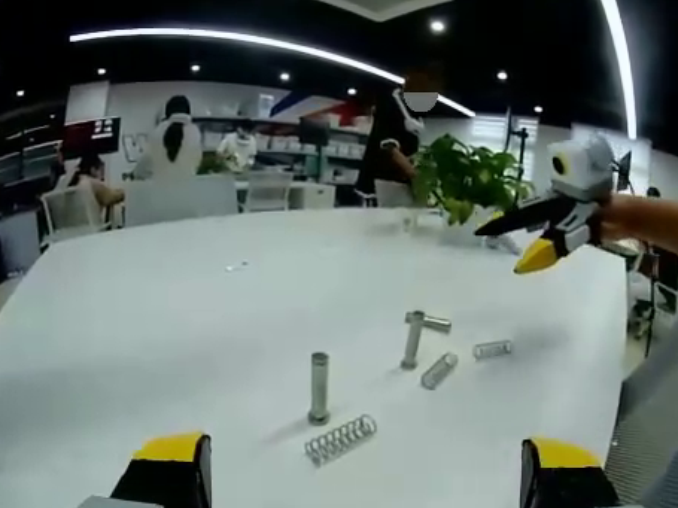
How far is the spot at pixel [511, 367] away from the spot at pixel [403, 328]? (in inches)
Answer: 5.5 in
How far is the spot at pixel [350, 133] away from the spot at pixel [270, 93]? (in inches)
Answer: 63.0 in
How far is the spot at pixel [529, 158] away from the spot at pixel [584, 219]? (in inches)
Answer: 196.0 in
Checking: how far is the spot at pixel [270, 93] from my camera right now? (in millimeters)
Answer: 4891 mm
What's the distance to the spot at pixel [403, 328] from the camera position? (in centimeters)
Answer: 37.0 cm
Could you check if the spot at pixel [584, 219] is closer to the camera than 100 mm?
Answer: no
